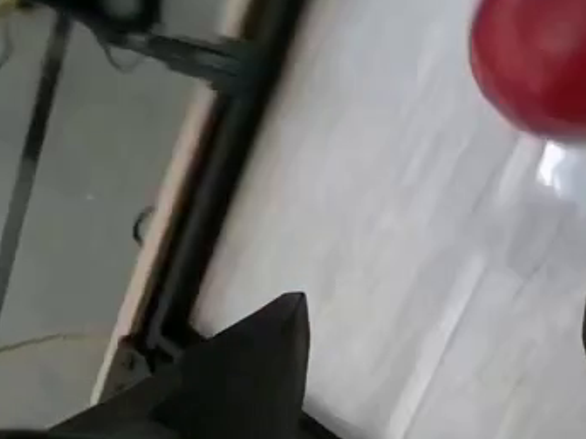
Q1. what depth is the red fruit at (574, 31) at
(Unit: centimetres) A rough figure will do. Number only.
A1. 15

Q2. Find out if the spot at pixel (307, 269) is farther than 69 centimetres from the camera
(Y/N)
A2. N.

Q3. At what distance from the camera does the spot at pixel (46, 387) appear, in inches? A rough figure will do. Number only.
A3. 73

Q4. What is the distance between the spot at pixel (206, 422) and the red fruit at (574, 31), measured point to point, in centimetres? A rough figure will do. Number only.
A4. 15

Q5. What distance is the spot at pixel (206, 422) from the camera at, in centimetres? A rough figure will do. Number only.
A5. 7

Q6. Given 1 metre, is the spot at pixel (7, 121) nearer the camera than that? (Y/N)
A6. N.

